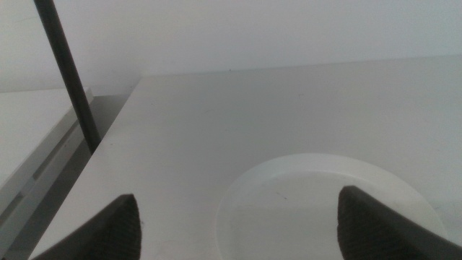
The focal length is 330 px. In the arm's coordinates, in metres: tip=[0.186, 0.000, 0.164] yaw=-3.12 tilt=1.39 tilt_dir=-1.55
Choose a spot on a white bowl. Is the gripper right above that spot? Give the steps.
White bowl: at (325, 202)
Going straight down, the gripper lands: below the picture
Gap right in the picture ≈ 0.082 m
Gap up in the picture ≈ 0.147 m
Picture right, in the arm's axes = (cos(yaw), sin(yaw)) = (cos(-3.12), sin(-3.12)) = (-1.000, -0.022)
Picture up, in the arm's axes = (-sin(yaw), cos(yaw)) = (0.022, -1.000)
Move = gap right × picture right + gap up × picture up = 0.082 × (-1.000, -0.022) + 0.147 × (0.022, -1.000) = (-0.079, -0.149) m
New position = tip + move = (0.186, 0.000) + (-0.079, -0.149) = (0.107, -0.149) m
Distance to move = √((-0.079)² + (-0.149)²) = 0.169 m
Lined up (within 0.02 m)? 0.169 ≥ 0.02, so no
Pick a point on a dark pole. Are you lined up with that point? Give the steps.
Dark pole: at (68, 72)
Going straight down, the gripper lands: below the picture
Gap right in the picture ≈ -0.197 m
Gap up in the picture ≈ 0.284 m
Picture right, in the arm's axes = (cos(yaw), sin(yaw)) = (cos(-3.12), sin(-3.12)) = (-1.000, -0.022)
Picture up, in the arm's axes = (-sin(yaw), cos(yaw)) = (0.022, -1.000)
Move = gap right × picture right + gap up × picture up = -0.197 × (-1.000, -0.022) + 0.284 × (0.022, -1.000) = (0.203, -0.280) m
New position = tip + move = (0.186, 0.000) + (0.203, -0.280) = (0.389, -0.280) m
Distance to move = √(0.203² + (-0.280)²) = 0.346 m
Lined up (within 0.02 m)? 0.346 ≥ 0.02, so no
